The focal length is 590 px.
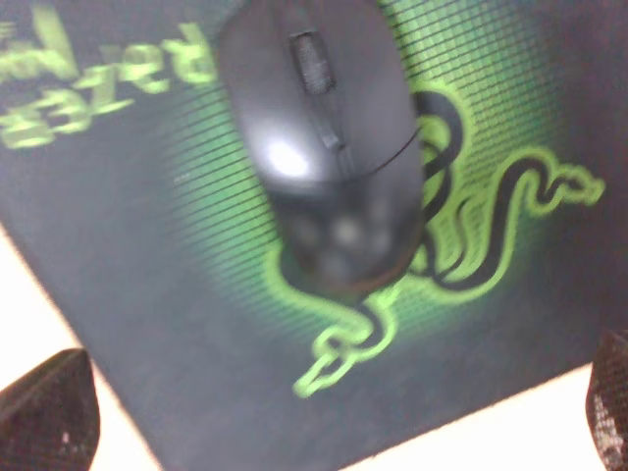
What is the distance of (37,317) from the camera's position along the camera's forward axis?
8.77 inches

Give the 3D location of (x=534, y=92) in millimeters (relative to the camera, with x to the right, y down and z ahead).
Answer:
(81, -55, 226)

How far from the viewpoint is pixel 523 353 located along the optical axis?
270mm

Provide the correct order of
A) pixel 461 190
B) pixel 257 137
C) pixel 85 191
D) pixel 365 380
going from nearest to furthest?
pixel 257 137 → pixel 85 191 → pixel 461 190 → pixel 365 380

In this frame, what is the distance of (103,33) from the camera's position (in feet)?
0.624

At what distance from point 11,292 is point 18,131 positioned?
0.060 m

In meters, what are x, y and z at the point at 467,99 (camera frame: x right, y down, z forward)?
(0.055, -0.052, 0.222)

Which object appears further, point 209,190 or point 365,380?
point 365,380

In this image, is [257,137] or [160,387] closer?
[257,137]

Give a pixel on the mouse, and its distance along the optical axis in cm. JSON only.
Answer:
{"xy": [318, 136], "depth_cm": 18.4}

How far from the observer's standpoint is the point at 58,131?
7.82 inches

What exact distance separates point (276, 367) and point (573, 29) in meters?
0.173

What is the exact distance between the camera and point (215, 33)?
0.196 m

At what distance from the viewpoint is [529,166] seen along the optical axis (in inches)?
9.34

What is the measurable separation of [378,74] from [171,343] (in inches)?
5.10

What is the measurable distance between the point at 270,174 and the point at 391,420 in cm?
13.9

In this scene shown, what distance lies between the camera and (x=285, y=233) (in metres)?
0.198

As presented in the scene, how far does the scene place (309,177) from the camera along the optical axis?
18.7cm
